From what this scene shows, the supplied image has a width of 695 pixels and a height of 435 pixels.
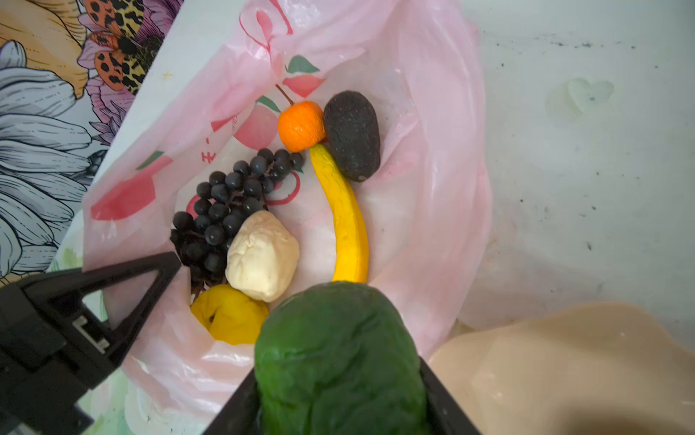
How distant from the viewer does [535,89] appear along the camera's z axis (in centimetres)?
23.4

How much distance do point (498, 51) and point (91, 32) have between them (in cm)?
58.6

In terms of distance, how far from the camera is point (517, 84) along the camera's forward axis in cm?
23.9

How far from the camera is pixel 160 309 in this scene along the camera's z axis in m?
0.186

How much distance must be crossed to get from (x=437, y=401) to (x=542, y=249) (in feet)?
0.660

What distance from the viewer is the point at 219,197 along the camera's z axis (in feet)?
0.816

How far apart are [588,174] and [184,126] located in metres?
0.330

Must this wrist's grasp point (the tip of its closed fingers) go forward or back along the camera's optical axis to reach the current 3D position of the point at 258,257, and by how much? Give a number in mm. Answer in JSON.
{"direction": "forward", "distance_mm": 115}

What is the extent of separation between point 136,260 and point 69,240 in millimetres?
338

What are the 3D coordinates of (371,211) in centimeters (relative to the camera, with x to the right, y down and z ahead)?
(3.2, -1.7, 25.2)

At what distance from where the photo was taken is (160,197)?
18.4 centimetres

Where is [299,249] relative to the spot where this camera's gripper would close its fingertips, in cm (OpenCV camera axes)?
(-4.0, -3.1, 14.6)

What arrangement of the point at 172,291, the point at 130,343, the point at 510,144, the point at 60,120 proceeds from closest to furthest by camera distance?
1. the point at 130,343
2. the point at 172,291
3. the point at 510,144
4. the point at 60,120

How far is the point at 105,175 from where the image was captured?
6.26 inches

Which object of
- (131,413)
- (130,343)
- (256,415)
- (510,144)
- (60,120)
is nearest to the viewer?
(256,415)

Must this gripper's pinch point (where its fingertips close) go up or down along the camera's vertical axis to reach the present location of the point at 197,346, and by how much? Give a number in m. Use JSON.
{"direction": "down", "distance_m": 0.028}

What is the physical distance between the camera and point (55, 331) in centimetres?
13.2

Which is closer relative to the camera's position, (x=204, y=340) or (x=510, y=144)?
(x=204, y=340)

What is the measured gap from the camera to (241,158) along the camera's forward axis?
1.020 ft

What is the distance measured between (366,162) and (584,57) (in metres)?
0.225

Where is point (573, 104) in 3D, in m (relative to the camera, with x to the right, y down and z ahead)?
(0.212, -0.107, 0.222)

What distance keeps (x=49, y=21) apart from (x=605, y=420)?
746 millimetres

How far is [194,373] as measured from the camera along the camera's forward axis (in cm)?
16.9

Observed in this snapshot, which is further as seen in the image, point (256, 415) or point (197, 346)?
point (197, 346)

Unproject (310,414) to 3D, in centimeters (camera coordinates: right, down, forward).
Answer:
(-0.8, 4.4, 6.2)

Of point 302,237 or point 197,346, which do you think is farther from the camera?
point 302,237

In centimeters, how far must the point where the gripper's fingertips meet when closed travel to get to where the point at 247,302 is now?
15.1
